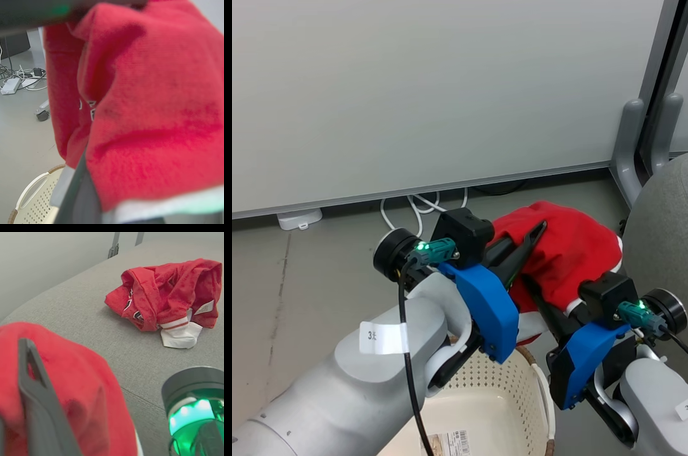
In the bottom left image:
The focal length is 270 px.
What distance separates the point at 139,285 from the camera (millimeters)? 514 millimeters
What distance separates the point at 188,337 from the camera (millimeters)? 505 millimeters
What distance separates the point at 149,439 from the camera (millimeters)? 434 millimeters
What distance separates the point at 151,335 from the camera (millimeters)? 534 millimeters
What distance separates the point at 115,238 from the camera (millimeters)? 1560 millimeters
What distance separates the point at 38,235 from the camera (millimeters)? 929 millimeters
